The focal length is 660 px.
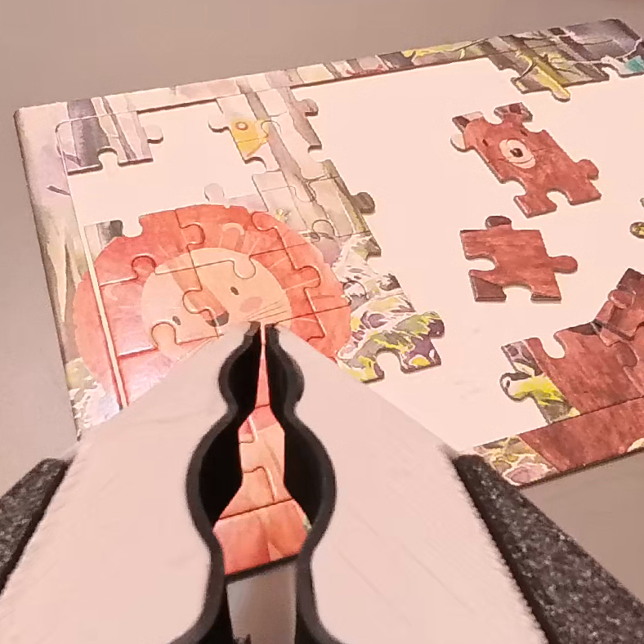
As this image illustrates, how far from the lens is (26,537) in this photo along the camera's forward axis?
0.250ft

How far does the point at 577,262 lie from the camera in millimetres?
256

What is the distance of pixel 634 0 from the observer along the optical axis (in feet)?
1.264

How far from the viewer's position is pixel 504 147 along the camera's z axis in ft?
0.966

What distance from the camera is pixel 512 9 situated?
36.9 centimetres

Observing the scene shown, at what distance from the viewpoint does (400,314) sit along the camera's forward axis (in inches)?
9.14

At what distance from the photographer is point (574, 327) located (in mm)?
236

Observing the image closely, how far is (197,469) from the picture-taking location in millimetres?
90
